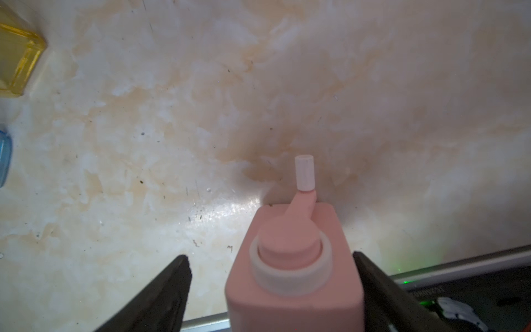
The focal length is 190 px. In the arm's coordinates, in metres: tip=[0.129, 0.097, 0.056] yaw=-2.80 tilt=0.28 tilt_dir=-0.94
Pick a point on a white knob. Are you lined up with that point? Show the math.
White knob: at (304, 172)
Going straight down, the gripper lands at: (274, 217)
Gap right in the image: about 0.020 m
Gap up in the image: about 0.041 m
Image right, in the arm's axes = (cos(yaw), sin(yaw)) = (cos(-2.80), sin(-2.80)) = (-0.942, -0.335)
Image up, in the arm's axes = (-sin(yaw), cos(yaw)) = (0.335, -0.942)
Move = gap right * image right + gap up * image up = 0.020 * (-0.942, -0.335) + 0.041 * (0.335, -0.942) = (-0.005, -0.045) m
New position = tip + move = (0.129, 0.097) + (-0.005, -0.045) = (0.124, 0.052) m
Distance to move = sqrt((-0.005)^2 + (-0.045)^2) = 0.045 m
Lined up (within 0.02 m)? 0.045 >= 0.02, so no
